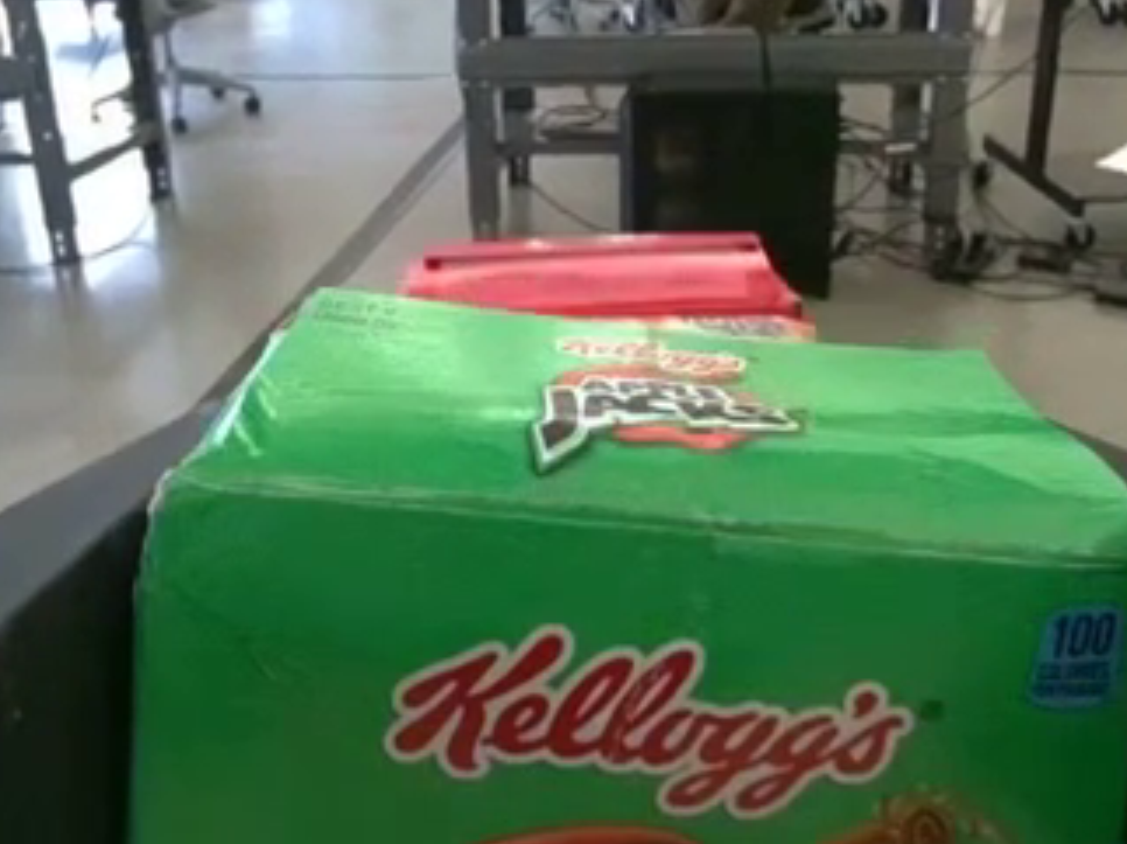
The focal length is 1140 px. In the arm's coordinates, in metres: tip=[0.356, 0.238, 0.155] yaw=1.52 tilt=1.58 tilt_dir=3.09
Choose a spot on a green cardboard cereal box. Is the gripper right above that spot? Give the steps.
Green cardboard cereal box: at (652, 614)
Where the gripper would land: (622, 453)
Error right in the picture: about -0.001 m
Error up in the picture: about -0.033 m
Picture right, in the arm's axes = (cos(yaw), sin(yaw)) = (cos(1.52), sin(1.52)) = (0.051, 0.999)
Picture up, in the arm's axes = (-sin(yaw), cos(yaw)) = (-0.999, 0.051)
Move = error right * picture right + error up * picture up = -0.001 * (0.051, 0.999) + (-0.033) * (-0.999, 0.051) = (0.033, -0.003) m
New position = tip + move = (0.356, 0.238) + (0.033, -0.003) = (0.389, 0.235) m
Distance to move = sqrt(0.033^2 + (-0.003)^2) = 0.033 m
Lined up (within 0.02 m)? 0.033 >= 0.02, so no
